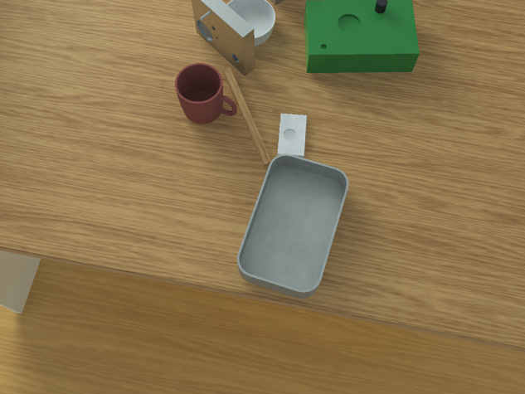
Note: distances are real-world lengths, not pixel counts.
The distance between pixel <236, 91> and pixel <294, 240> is 315 millimeters.
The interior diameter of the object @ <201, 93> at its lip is 78 millimeters.
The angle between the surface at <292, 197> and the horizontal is 0 deg.
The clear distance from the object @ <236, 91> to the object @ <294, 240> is 8 millimeters.
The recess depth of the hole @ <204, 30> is 7 millimeters.
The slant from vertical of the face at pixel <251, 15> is 90 deg.
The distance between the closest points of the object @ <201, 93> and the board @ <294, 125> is 86 millimeters.
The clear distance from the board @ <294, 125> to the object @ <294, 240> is 17 millimeters.
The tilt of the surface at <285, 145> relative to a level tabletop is 0 deg.
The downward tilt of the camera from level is 68 deg.
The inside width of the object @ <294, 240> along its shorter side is 137 millimeters.
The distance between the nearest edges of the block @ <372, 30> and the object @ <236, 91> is 139 millimeters.
